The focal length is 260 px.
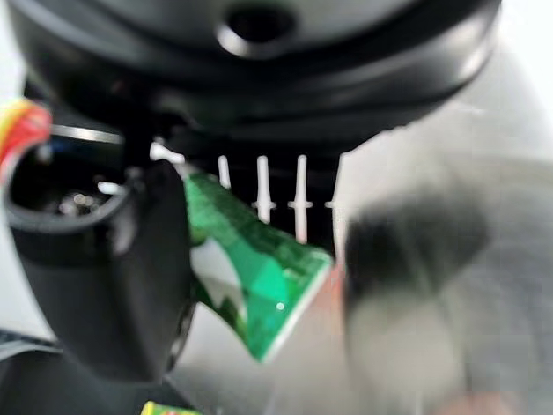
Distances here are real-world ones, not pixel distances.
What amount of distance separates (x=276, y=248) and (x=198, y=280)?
31 millimetres

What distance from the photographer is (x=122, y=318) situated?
0.216 ft

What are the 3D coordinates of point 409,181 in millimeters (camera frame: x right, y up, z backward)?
(72, 14, -146)

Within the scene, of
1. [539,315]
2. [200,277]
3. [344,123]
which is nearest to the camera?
[344,123]

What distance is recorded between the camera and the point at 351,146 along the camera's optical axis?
7.5 cm

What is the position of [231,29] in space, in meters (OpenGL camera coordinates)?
(-0.008, 0.030, -0.046)

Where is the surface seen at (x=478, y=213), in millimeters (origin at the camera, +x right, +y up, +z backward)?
(107, -3, -142)

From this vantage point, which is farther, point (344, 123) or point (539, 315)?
point (539, 315)

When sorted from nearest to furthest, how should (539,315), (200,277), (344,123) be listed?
(344,123)
(200,277)
(539,315)

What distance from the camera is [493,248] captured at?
14.2cm

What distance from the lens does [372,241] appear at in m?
0.154

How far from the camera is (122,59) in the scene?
0.046m

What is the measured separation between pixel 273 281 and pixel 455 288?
0.113m

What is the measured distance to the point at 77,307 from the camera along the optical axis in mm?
63

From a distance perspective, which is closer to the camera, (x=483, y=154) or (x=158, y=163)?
(x=158, y=163)

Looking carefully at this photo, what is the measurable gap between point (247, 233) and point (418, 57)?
7.3cm

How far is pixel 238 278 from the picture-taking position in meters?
0.096

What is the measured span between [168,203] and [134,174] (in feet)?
0.039

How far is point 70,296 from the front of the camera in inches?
2.40

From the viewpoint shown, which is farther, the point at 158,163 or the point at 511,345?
the point at 511,345

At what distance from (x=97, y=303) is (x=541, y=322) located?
19.4cm

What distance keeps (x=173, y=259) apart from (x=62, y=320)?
29mm

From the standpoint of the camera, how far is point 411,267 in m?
0.151
